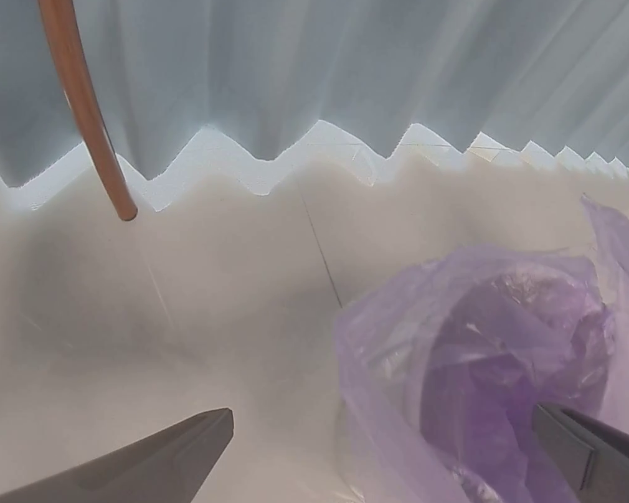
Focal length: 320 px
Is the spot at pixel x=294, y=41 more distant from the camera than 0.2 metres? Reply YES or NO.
YES.
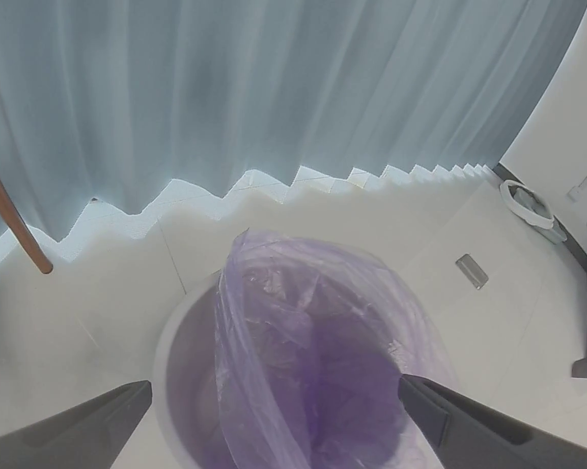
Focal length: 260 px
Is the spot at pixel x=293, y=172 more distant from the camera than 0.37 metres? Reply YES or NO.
YES.
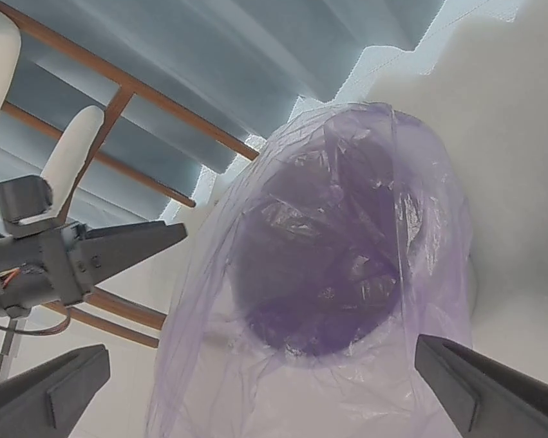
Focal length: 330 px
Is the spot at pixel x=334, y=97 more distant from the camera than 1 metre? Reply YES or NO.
NO.
